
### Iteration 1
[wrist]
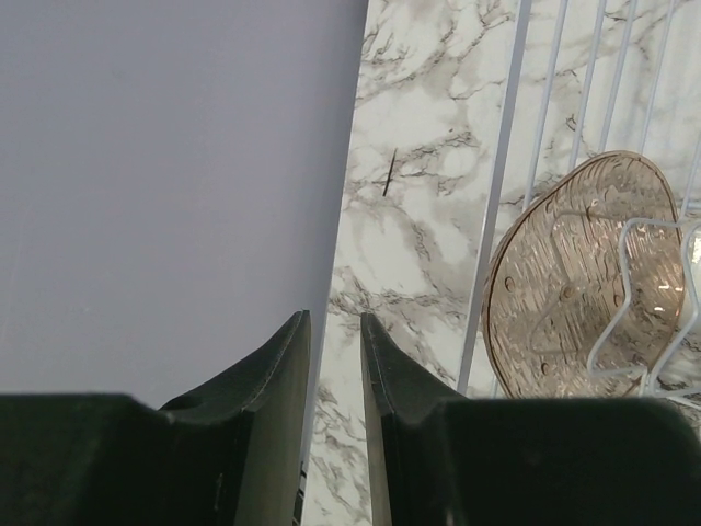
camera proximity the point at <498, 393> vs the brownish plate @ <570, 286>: the brownish plate @ <570, 286>
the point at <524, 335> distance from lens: 20.6 centimeters
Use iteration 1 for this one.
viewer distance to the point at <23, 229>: 35.1 centimeters
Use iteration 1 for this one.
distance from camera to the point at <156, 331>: 43.9 centimeters

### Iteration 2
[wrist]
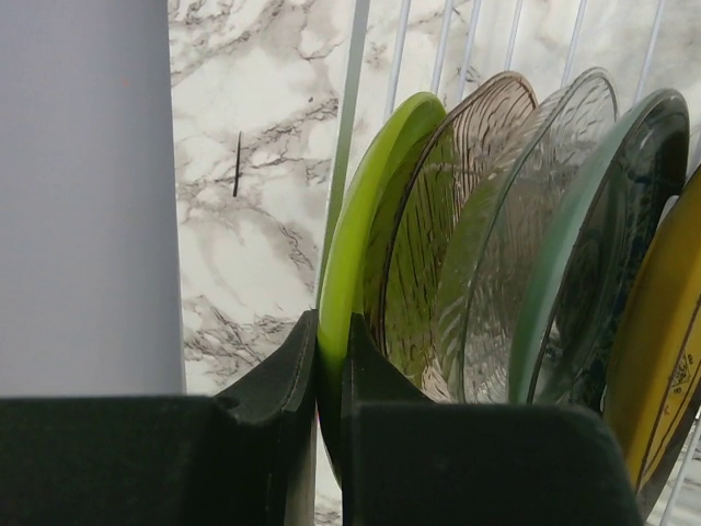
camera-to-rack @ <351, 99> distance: 28.4 centimeters
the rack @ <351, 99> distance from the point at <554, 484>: 28.5 centimeters

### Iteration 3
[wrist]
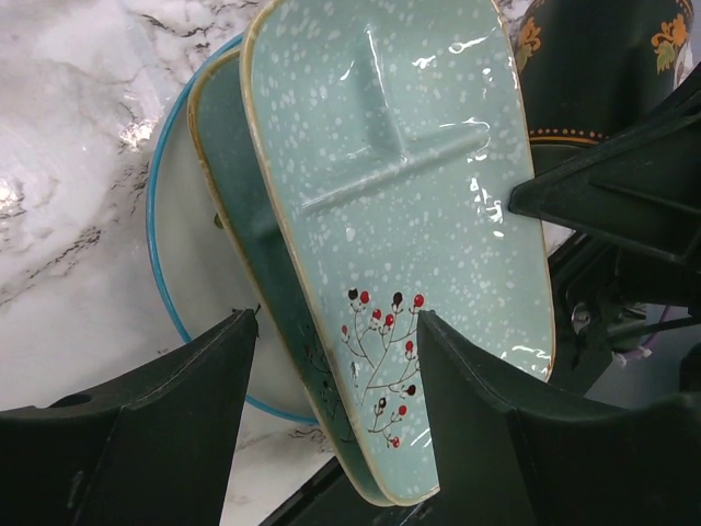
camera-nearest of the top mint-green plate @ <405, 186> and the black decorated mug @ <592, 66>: the top mint-green plate
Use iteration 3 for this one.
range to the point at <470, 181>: 20.7 centimeters
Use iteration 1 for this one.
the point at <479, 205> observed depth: 36.4 centimeters
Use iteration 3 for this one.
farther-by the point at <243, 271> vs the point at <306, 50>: 4.9 centimeters
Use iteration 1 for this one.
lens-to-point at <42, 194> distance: 35.3 centimeters
